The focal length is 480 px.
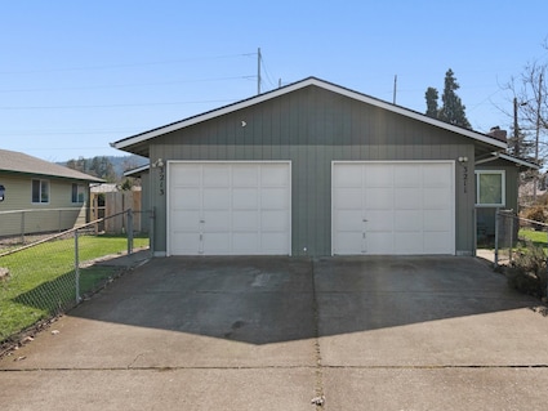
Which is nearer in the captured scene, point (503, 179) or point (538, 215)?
point (503, 179)

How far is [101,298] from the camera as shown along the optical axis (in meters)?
7.57

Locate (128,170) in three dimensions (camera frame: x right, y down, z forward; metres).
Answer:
(-5.77, -1.41, 19.57)

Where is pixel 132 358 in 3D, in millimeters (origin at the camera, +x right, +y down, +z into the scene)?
(-1442, 1568, 5128)

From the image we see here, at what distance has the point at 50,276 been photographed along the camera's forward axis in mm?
8967

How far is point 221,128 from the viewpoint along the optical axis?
10985mm

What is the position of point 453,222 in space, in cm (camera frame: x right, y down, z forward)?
(410, 38, 1071)

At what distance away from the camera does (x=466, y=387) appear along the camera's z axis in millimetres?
4233

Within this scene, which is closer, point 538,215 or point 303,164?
point 303,164

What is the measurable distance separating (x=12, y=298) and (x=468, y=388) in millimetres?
6451

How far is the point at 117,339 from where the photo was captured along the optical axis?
5.74m

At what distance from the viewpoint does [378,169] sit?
35.4 feet

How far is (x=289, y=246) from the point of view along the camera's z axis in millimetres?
10945

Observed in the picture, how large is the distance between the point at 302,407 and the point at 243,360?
1211 mm

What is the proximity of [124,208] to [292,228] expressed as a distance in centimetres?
1350

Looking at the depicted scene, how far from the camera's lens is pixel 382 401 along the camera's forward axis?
400cm

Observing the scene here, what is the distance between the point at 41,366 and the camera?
5000 millimetres

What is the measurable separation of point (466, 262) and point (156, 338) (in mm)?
6865

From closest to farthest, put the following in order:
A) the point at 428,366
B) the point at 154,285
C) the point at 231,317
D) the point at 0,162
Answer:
the point at 428,366 → the point at 231,317 → the point at 154,285 → the point at 0,162

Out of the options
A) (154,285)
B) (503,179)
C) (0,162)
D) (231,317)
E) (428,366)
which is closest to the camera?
(428,366)

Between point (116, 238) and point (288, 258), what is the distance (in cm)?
863

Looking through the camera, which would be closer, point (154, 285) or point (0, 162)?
point (154, 285)

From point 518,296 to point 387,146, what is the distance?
4.62 m
